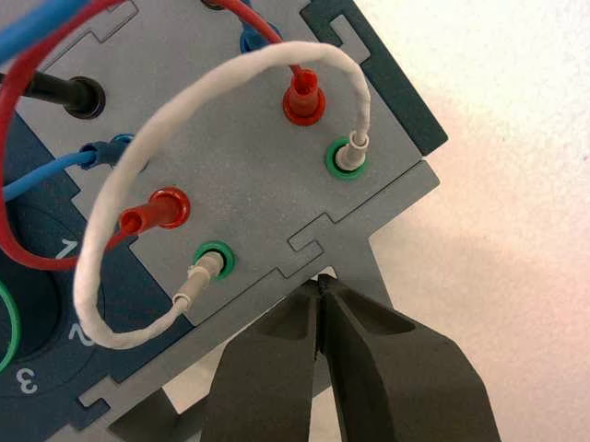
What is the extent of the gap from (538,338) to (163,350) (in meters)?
0.200

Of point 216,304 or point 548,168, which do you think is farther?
point 548,168

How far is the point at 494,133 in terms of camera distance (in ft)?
0.663

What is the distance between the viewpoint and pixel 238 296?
0.142 metres

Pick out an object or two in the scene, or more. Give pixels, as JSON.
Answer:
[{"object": "grey wire panel", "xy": [249, 176]}]

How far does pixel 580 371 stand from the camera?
0.221 m

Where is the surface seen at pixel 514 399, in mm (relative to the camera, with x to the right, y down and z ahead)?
(127, 103, 225)

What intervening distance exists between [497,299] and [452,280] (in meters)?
0.028

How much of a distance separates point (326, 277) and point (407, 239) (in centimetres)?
9.3

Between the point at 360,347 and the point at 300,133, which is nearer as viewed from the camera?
the point at 360,347

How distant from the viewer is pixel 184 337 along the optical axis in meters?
0.144

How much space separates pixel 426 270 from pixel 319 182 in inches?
4.30

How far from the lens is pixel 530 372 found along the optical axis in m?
0.222

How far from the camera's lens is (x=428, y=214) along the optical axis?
210 mm

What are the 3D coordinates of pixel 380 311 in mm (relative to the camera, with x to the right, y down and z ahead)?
(22, 24, 102)

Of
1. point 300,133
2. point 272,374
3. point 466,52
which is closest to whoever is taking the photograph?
point 272,374

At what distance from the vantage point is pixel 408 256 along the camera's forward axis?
0.700 feet

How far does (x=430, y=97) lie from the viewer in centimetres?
20.0
